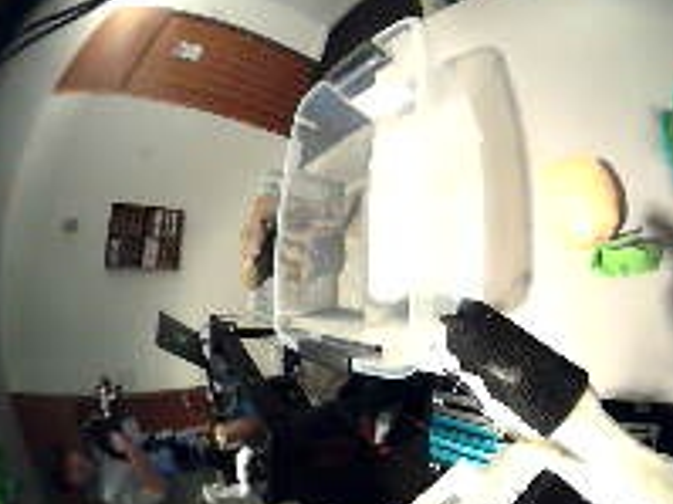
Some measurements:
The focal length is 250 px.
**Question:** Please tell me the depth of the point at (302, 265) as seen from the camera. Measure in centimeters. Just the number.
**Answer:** 45.0

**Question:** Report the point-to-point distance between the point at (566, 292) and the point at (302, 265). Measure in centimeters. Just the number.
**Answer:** 40.0

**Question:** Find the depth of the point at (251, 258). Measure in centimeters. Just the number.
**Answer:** 98.7

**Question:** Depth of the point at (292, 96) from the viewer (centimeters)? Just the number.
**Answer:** 292.6

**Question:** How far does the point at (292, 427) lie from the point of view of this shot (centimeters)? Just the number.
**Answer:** 69.0

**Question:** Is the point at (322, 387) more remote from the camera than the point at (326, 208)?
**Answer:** yep

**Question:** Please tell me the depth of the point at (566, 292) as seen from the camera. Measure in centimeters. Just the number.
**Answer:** 22.1

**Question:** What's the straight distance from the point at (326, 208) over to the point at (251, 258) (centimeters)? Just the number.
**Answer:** 58.9

